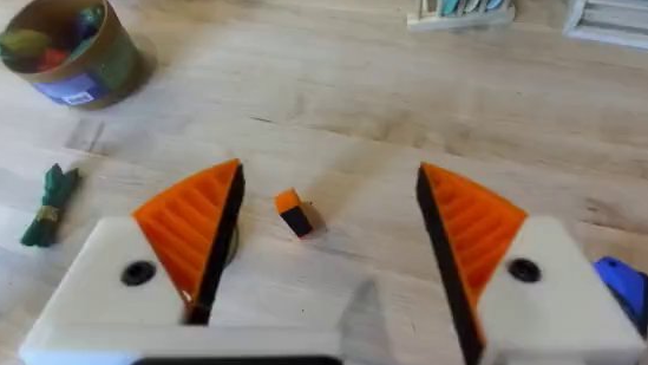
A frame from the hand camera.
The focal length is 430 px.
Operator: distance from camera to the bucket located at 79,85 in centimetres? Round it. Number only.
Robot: 51
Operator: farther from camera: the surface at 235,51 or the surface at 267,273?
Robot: surface at 235,51
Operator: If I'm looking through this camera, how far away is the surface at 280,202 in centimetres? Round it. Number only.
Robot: 39
